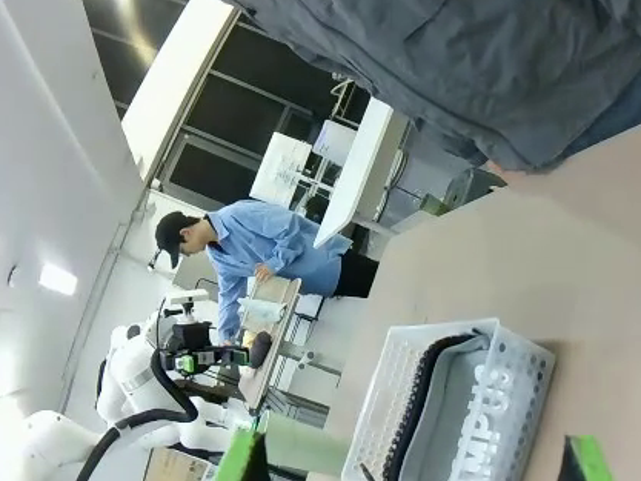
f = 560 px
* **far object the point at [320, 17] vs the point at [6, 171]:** the point at [6, 171]
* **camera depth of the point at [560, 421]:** 0.5 m
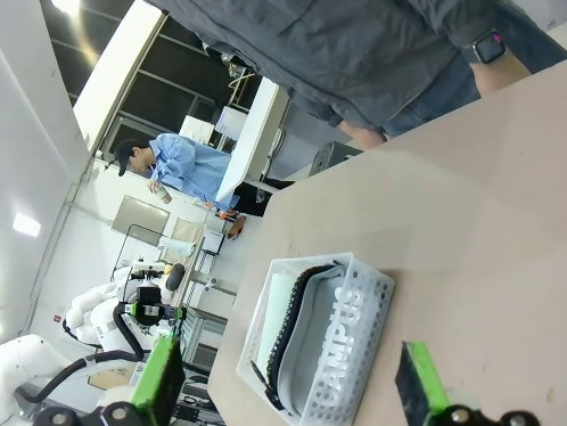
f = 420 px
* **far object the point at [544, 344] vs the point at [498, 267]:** the point at [498, 267]
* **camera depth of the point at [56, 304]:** 5.4 m
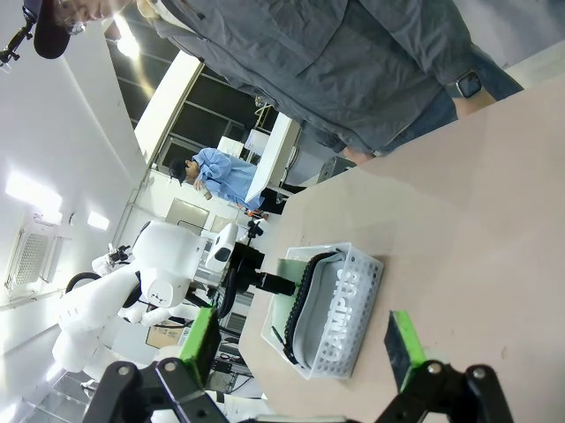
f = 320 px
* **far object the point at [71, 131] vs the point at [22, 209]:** the point at [71, 131]
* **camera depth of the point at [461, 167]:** 0.4 m
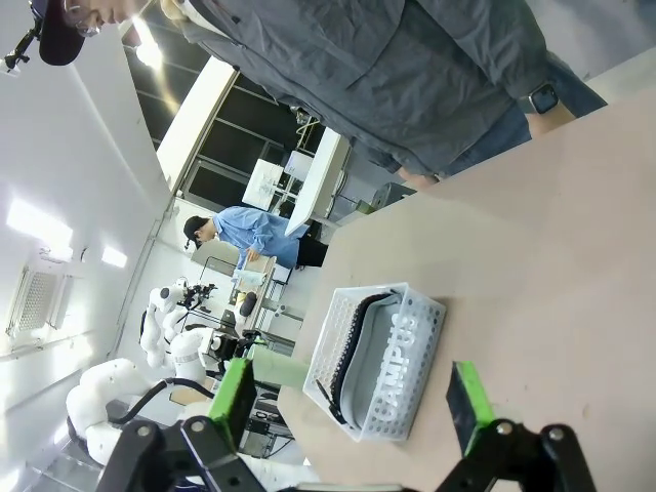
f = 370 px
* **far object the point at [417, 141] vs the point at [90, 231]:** the point at [90, 231]
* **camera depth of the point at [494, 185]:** 0.5 m
